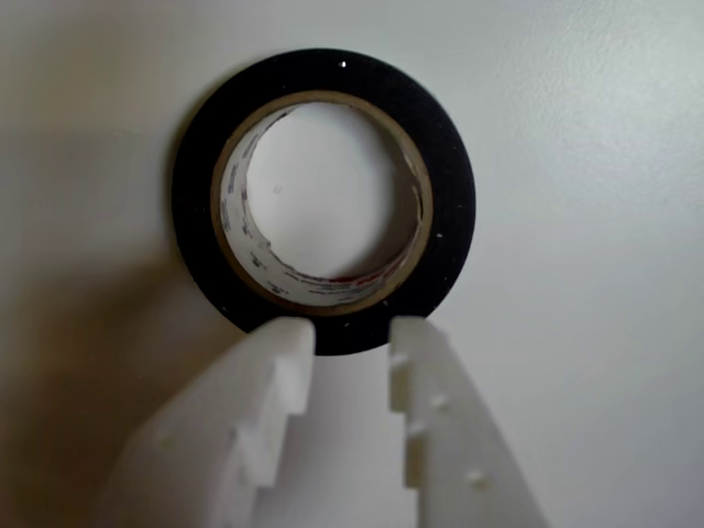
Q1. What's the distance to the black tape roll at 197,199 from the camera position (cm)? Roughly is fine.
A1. 11cm

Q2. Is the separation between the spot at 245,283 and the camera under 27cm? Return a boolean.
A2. True

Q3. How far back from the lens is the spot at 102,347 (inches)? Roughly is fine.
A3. 5in

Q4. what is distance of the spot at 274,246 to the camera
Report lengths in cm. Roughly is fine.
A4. 13cm

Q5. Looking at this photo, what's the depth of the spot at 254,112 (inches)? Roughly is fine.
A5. 4in

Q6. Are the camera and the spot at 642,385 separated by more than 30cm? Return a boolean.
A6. False

